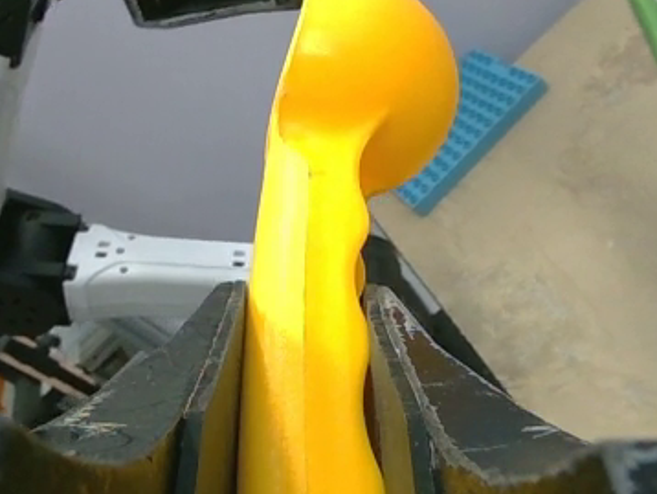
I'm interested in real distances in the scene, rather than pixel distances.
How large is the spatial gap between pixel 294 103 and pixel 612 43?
2.194ft

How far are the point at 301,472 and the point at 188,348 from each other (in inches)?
0.96

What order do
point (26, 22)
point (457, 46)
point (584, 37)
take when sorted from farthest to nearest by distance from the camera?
point (457, 46), point (584, 37), point (26, 22)

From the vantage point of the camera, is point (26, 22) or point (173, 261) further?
point (173, 261)

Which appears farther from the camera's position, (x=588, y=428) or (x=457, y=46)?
(x=457, y=46)

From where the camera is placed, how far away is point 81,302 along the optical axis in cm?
53.9

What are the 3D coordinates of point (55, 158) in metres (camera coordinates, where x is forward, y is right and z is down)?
(0.768, -0.294, -0.095)

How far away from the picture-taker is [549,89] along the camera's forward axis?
758 mm

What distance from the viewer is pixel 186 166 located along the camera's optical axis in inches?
32.14

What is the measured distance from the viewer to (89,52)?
72.2 centimetres

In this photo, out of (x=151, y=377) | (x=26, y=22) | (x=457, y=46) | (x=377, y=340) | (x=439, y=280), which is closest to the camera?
(x=151, y=377)

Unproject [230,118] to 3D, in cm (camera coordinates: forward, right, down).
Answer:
(80.3, -11.0, -14.4)

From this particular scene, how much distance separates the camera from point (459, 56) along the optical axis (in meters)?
0.848

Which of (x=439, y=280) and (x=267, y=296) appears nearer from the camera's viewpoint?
(x=267, y=296)

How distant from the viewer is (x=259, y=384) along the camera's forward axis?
0.383ft

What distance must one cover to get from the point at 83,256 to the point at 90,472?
52.0 centimetres

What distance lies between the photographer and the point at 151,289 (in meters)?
0.544

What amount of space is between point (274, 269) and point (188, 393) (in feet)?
0.152

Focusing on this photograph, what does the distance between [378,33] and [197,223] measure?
27.85 inches

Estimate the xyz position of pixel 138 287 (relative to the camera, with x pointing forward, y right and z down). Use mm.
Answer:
(541, -143, 30)

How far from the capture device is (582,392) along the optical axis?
0.546m

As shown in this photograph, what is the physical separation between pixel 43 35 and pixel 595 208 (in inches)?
21.63

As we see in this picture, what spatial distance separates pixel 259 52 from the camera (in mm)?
775
